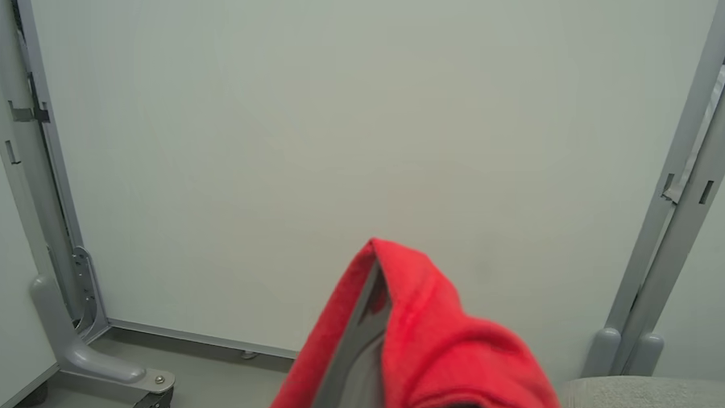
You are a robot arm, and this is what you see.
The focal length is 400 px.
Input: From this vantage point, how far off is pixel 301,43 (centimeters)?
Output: 56.9
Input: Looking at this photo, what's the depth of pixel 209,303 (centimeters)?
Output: 75.6
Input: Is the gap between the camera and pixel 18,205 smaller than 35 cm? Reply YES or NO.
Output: NO
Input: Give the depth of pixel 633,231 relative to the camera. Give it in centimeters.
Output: 55.7
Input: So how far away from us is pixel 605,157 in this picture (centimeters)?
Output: 53.6
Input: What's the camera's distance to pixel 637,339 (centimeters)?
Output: 59.7
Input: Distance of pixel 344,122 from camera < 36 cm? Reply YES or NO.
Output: NO
